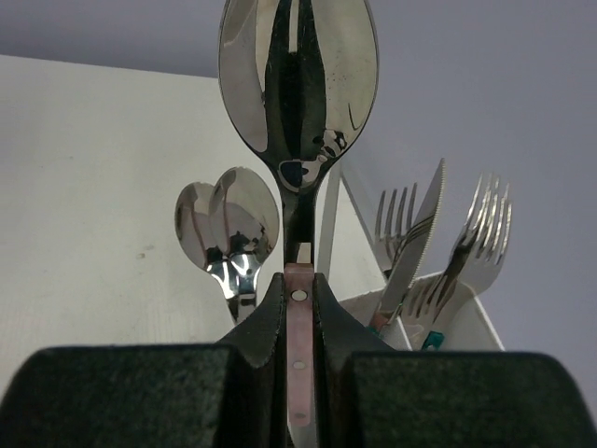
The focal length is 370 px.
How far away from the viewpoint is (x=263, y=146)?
113 millimetres

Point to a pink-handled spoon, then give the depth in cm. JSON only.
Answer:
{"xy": [298, 93], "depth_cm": 10.4}

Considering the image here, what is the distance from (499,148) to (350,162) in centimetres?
23.1

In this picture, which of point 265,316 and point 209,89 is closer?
point 265,316

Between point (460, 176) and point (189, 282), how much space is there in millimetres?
274

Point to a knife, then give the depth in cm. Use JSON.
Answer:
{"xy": [415, 243], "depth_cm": 23.1}

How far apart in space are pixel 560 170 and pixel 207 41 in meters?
0.49

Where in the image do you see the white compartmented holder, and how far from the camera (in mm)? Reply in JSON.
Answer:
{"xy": [466, 327], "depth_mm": 236}

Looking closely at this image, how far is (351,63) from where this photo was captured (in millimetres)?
105

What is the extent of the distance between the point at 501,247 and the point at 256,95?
0.612 ft

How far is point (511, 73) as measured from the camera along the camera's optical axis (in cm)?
29.8

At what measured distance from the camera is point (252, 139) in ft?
0.37

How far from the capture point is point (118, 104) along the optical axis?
45.0cm

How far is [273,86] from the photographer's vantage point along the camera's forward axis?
4.10 inches

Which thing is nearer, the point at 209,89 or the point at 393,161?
the point at 393,161

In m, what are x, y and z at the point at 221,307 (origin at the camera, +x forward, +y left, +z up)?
(0.327, 0.075, -0.069)

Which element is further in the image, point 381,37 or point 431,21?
point 381,37

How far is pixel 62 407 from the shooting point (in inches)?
1.22

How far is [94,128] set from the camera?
1.359 feet

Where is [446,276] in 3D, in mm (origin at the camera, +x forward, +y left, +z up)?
(240, -92, -31)
